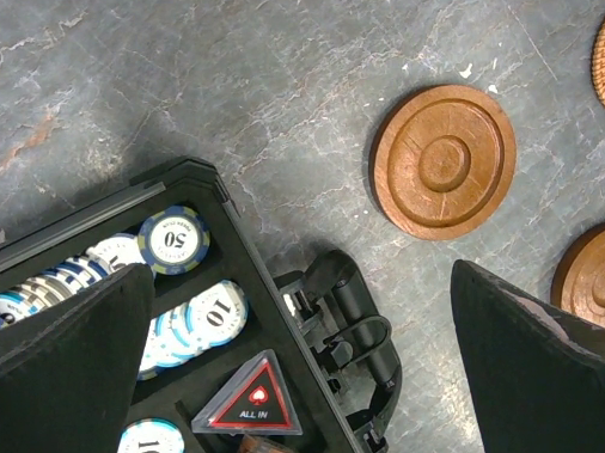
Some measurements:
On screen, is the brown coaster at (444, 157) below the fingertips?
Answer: no
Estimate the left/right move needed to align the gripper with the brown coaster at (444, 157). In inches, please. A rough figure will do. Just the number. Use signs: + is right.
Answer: 4
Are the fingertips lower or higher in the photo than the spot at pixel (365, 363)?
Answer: higher
